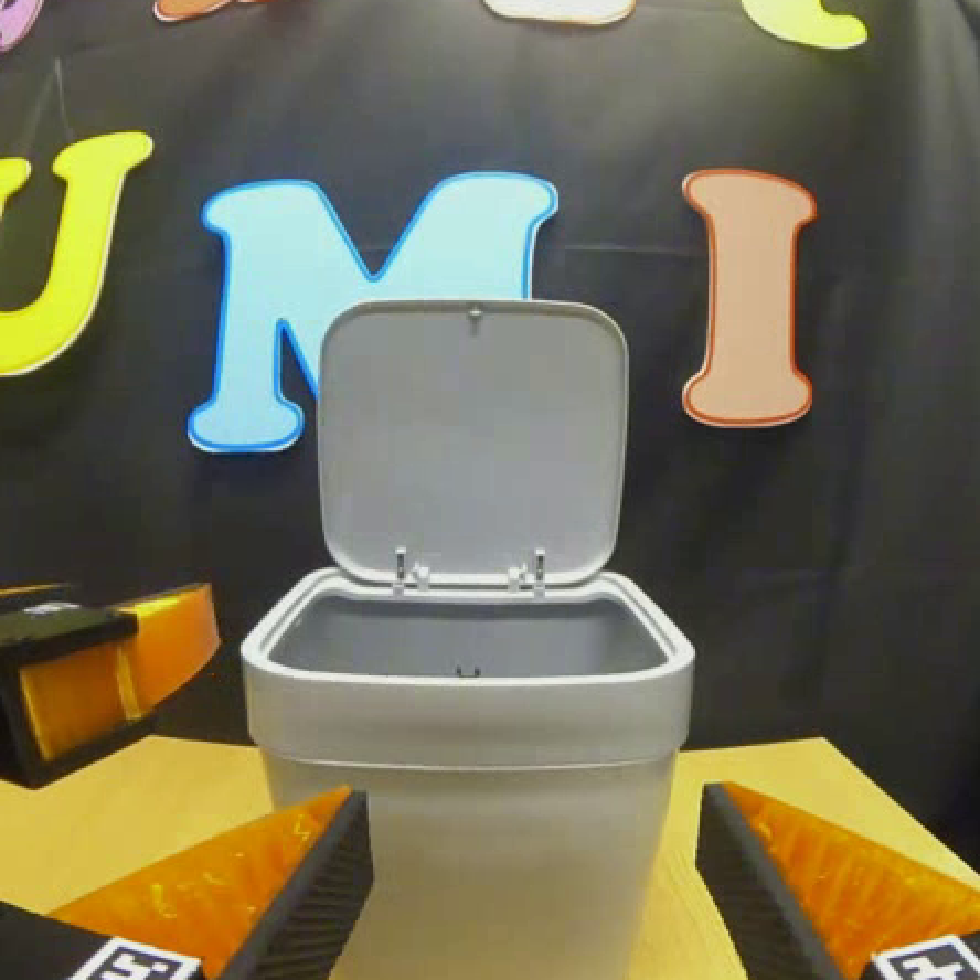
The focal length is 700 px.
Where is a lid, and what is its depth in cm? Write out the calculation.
Pixel: (466, 382)
Endpoints: (318, 442), (623, 442)
Span in pixels = 623 - 318 = 305 px
Real span ≈ 19.1 cm
Depth = focal length × real span / span in pixels = 700 × 19.1 / 305 = 43.8 cm
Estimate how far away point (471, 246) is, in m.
0.599
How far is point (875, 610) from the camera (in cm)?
73.8
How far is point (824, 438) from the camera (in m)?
0.715
